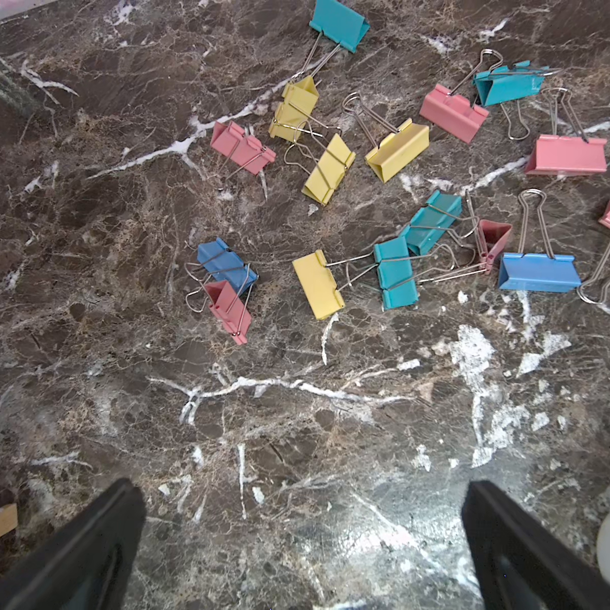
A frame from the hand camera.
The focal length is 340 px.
Q1. Looking from the bottom of the picture upward, is the blue binder clip @ (528, 272) seen later than the pink clip @ (250, 155)?
A1. No

Q2. Two claims: the teal binder clip @ (433, 219) is to the left of the blue binder clip @ (528, 272), or the teal binder clip @ (433, 219) is to the right of the blue binder clip @ (528, 272), from the camera's view. Which direction appears in the false claim: left or right?
A2. Right

Q3. If you pan a magnifier downward starting at the photo's top edge, which of the pink clip @ (250, 155) or the blue binder clip @ (528, 272) does it pass over first?
A3. The pink clip

Q4. In a mirror-image copy of this picture, where would the teal binder clip @ (433, 219) be relative to the pink clip @ (250, 155): left or right?
A4. Left

Q5. Seen from the wrist camera, if the arm fetches the pink clip @ (250, 155) and brings it back to the gripper's starting point, is the trip back a move to the left?
A5. No

Q6. Splitting the photo down the middle, which half would be wrong to throw away if the blue binder clip @ (528, 272) is needed, right or left?
A6. Right

